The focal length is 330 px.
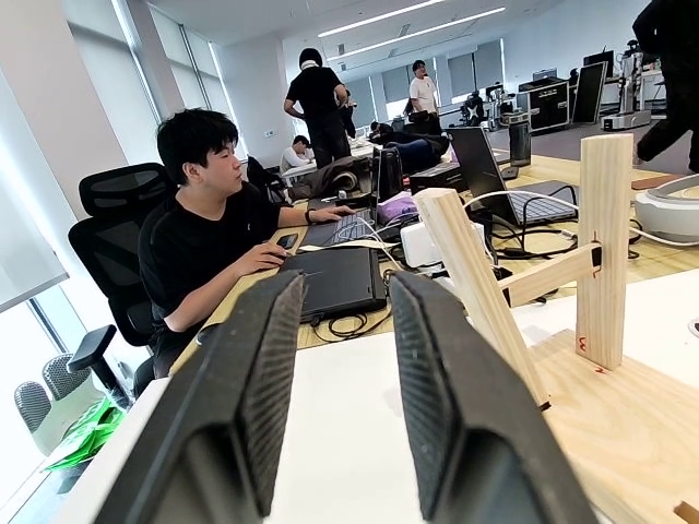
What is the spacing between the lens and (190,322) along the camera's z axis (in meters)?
0.932

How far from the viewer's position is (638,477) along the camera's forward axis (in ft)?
0.742

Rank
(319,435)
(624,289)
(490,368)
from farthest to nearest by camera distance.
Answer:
(319,435)
(624,289)
(490,368)

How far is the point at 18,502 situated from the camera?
3.919 ft

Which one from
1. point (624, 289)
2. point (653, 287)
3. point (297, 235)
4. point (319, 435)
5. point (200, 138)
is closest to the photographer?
point (624, 289)

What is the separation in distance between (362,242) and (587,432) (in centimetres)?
66.4

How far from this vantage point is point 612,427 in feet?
0.864

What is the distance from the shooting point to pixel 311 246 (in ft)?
3.364

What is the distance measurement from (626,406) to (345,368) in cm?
29.2

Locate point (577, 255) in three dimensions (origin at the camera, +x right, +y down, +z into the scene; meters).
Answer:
(0.204, -0.013, 0.295)

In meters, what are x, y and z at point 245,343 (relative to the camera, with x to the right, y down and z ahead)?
(-0.020, 0.014, 0.065)

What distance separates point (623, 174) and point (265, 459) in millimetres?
314

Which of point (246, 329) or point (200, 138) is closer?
point (246, 329)

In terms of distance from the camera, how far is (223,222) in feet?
3.430

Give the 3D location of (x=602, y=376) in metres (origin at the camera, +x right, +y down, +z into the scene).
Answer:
(0.237, 0.098, 0.308)

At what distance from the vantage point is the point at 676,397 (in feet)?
0.890

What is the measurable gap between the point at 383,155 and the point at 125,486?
118.4 cm

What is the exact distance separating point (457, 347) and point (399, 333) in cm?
2.3

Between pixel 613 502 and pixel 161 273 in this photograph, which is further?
pixel 161 273

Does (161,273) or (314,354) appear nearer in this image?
(314,354)

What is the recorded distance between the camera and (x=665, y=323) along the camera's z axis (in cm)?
37.9

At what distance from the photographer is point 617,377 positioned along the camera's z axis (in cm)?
30.3

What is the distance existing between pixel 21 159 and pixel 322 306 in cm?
135.6
